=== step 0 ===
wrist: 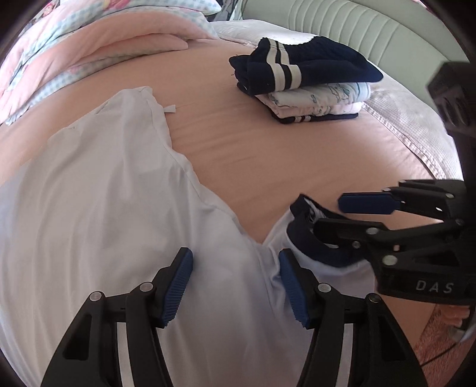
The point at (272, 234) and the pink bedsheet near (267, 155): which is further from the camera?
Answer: the pink bedsheet near (267, 155)
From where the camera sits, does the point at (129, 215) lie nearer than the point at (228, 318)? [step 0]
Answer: no
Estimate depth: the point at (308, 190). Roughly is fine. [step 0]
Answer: 15 centimeters
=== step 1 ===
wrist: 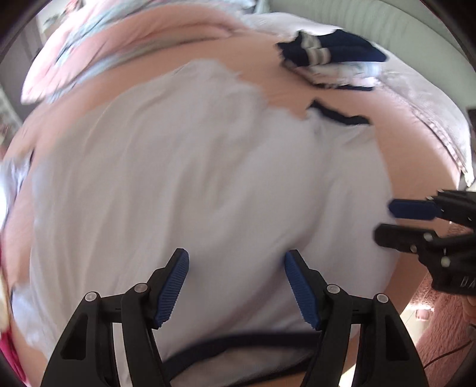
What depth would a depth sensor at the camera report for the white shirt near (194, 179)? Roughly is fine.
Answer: 16 centimeters
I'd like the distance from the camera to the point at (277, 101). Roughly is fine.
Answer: 22 centimeters
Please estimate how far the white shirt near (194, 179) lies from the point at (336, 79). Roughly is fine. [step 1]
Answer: 31 centimeters
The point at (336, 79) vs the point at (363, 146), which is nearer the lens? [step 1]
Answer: the point at (363, 146)
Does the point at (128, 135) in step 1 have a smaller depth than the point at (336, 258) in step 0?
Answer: no
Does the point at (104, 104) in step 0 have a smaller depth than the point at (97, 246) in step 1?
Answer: no
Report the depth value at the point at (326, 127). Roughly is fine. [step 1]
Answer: 19 centimeters
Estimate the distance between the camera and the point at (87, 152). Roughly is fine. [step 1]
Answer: 19 centimeters
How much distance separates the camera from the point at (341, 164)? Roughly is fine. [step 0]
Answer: 18 centimeters
